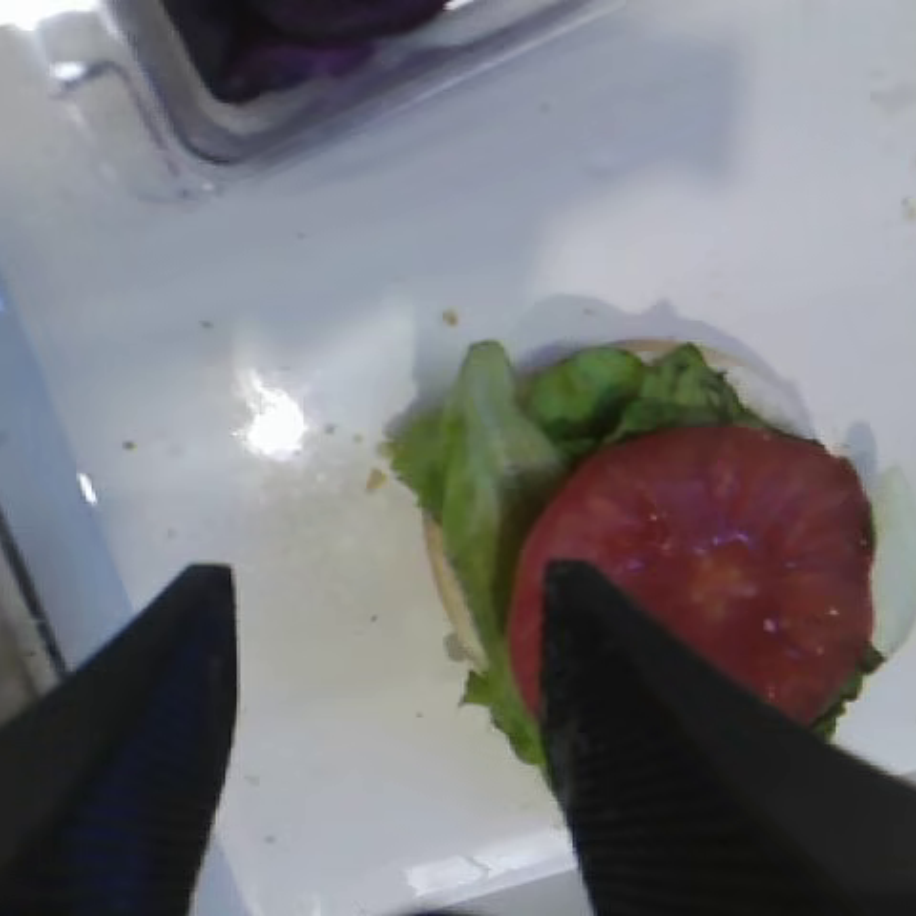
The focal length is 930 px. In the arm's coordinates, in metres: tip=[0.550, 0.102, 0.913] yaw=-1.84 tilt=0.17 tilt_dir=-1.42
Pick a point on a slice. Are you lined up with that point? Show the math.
Slice: pixel (695, 565)
Spot straight below the gripper: (324, 436)
Offset right in the image ≈ 0.063 m
Offset up in the image ≈ -0.015 m
Image right, in the arm's axes = (cos(yaw), sin(yaw)) = (cos(-1.84), sin(-1.84)) = (-0.266, -0.964)
Image up, in the arm's axes = (-sin(yaw), cos(yaw)) = (0.964, -0.266)
Move = offset right × image right + offset up × image up = 0.063 × (-0.266, -0.964) + (-0.015) × (0.964, -0.266) = (-0.031, -0.057) m
Target = tip + move = (0.550, 0.102) + (-0.031, -0.057) = (0.519, 0.045) m
Length of the move = √((-0.031)² + (-0.057)²) = 0.065 m
Lined up (within 0.02 m)? 0.065 ≥ 0.02, so no
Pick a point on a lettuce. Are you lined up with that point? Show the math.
Lettuce: pixel (485, 468)
Spot straight below the gripper: (324, 436)
Offset right in the image ≈ 0.026 m
Offset up in the image ≈ 0.003 m
Image right, in the arm's axes = (cos(yaw), sin(yaw)) = (cos(-1.84), sin(-1.84)) = (-0.266, -0.964)
Image up, in the arm's axes = (-sin(yaw), cos(yaw)) = (0.964, -0.266)
Move = offset right × image right + offset up × image up = 0.026 × (-0.266, -0.964) + 0.003 × (0.964, -0.266) = (-0.004, -0.026) m
Target = tip + move = (0.550, 0.102) + (-0.004, -0.026) = (0.546, 0.076) m
Length of the move = √((-0.004)² + (-0.026)²) = 0.026 m
Lined up (within 0.02 m)? 0.026 ≥ 0.02, so no
